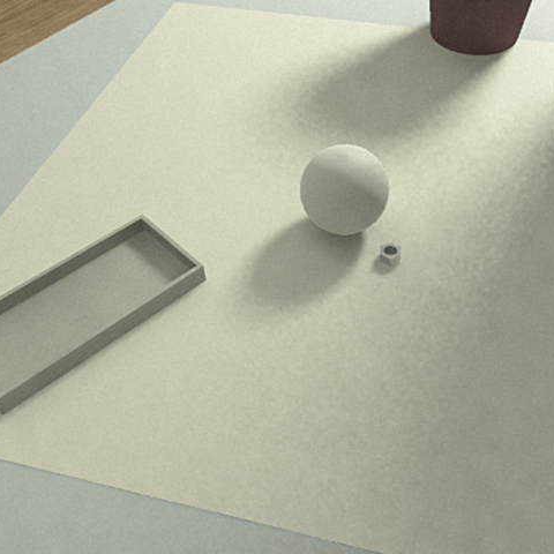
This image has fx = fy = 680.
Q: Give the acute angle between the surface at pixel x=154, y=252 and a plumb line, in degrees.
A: about 90°
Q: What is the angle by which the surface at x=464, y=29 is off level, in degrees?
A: about 82°
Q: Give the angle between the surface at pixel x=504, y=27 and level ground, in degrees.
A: about 82°
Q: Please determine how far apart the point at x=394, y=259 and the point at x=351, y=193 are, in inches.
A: about 1.5 in
